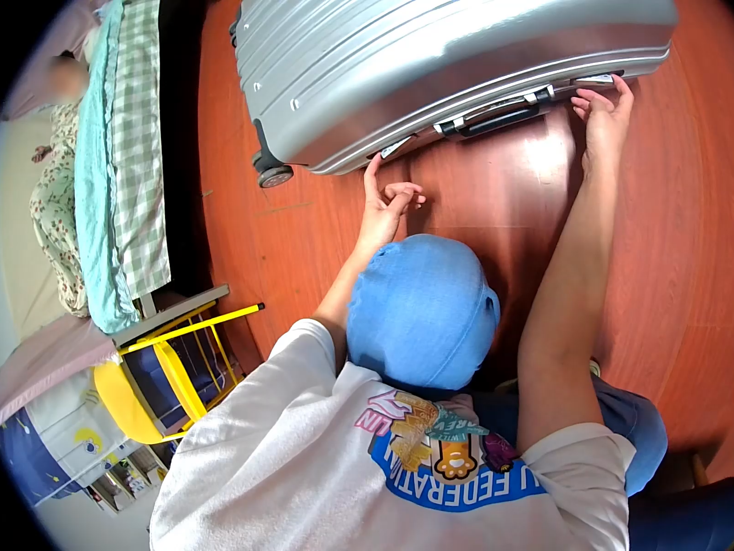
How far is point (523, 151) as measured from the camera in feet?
1.361

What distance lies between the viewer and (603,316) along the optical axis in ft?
1.323

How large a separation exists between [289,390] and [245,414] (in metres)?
0.060

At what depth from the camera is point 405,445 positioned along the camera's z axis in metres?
0.200

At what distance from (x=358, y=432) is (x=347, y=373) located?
0.052 meters

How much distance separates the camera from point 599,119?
0.197 meters

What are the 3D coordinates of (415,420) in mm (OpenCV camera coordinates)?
(41, 130, 227)

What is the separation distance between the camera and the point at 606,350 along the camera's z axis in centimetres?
40.8

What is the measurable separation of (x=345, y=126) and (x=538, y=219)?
0.369 m

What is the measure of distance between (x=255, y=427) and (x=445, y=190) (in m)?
0.499

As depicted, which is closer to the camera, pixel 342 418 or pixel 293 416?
pixel 293 416

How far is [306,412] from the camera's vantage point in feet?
0.574

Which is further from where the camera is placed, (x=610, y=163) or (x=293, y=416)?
(x=610, y=163)

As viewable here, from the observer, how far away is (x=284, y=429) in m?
0.161

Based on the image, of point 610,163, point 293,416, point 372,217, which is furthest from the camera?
point 372,217

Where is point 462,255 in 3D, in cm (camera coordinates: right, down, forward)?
(8.2, -1.7, 23.4)

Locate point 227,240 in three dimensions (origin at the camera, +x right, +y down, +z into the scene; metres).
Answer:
(-0.556, -0.140, 1.023)

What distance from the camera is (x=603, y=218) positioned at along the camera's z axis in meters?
0.214

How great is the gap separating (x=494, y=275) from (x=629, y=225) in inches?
11.54

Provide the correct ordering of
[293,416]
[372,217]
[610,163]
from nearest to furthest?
[293,416], [610,163], [372,217]

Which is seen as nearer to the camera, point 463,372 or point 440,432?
point 440,432

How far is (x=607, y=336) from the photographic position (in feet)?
1.320

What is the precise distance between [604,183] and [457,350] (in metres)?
0.243
